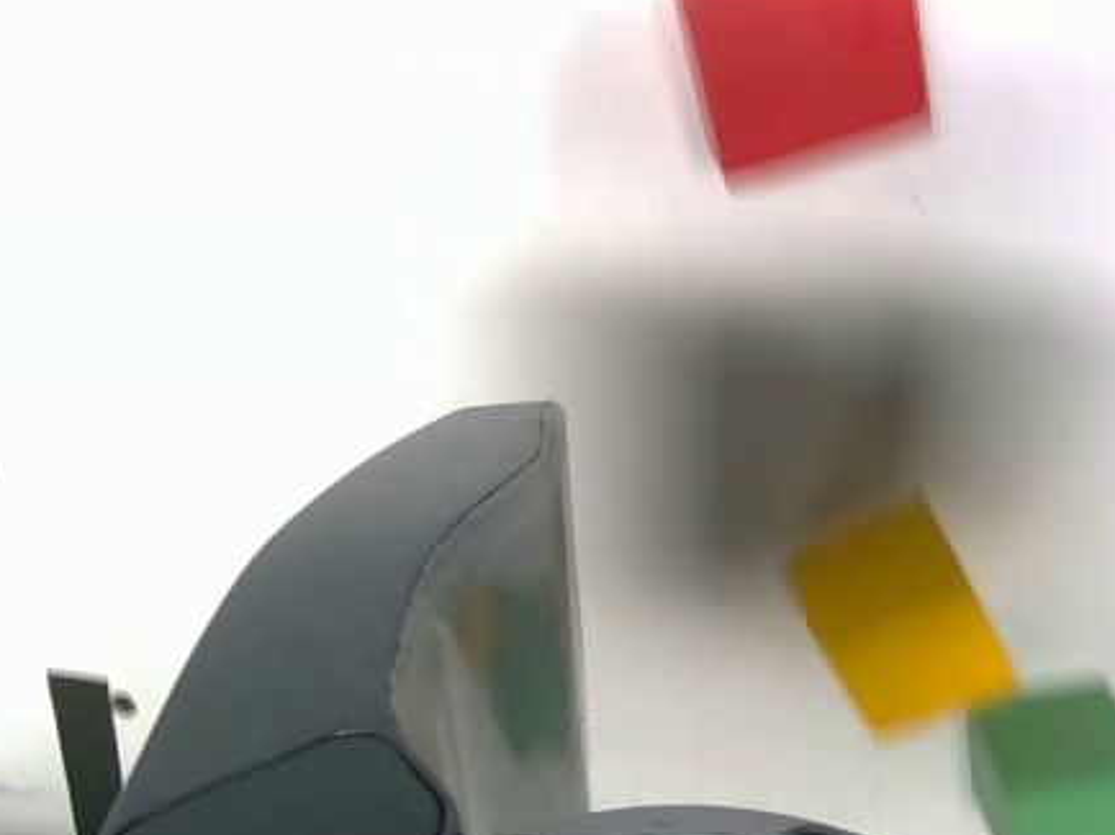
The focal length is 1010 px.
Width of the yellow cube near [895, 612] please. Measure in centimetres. 4.1 centimetres
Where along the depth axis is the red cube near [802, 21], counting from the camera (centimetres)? 18.1 centimetres
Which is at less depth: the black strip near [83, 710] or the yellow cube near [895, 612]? the yellow cube
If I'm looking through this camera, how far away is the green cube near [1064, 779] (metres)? 0.272 metres
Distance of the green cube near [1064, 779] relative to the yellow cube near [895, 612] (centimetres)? 7.1 centimetres
